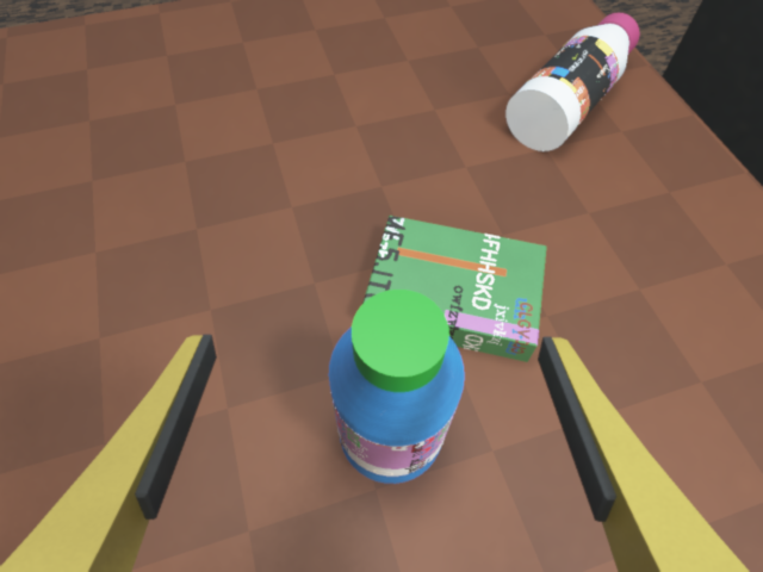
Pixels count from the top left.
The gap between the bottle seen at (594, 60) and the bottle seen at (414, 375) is 18.0 centimetres.
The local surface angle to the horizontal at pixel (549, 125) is 90°.
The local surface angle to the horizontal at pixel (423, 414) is 61°.
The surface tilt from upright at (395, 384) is 0°.
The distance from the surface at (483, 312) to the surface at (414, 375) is 11.2 centimetres.
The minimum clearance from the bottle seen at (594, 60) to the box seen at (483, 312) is 8.4 centimetres.
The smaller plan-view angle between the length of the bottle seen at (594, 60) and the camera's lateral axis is 52°.
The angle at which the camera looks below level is 58°.
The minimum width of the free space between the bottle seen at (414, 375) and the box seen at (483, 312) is 2.5 centimetres.
